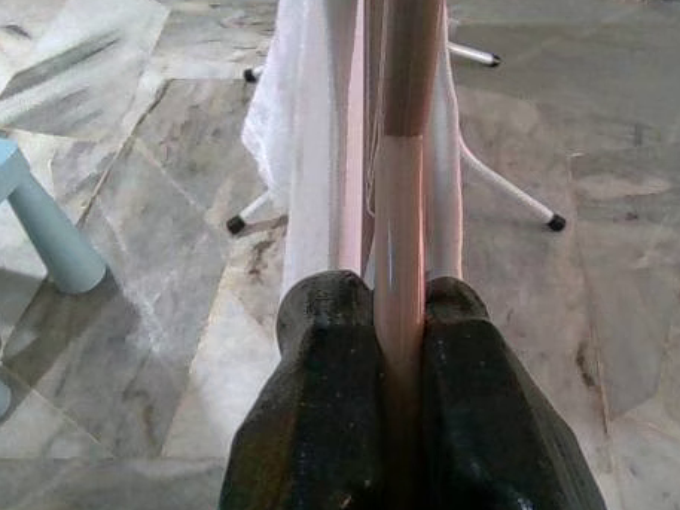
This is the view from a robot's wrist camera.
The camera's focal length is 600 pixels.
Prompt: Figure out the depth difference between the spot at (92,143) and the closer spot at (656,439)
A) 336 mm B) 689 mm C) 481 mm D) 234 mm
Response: C

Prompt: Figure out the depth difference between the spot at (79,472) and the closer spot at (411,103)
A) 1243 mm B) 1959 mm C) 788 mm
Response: C

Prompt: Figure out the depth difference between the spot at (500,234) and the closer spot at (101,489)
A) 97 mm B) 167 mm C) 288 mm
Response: C

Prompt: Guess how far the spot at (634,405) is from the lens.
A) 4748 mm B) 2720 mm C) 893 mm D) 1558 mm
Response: C

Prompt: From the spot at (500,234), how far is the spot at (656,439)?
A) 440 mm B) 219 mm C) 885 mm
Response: A

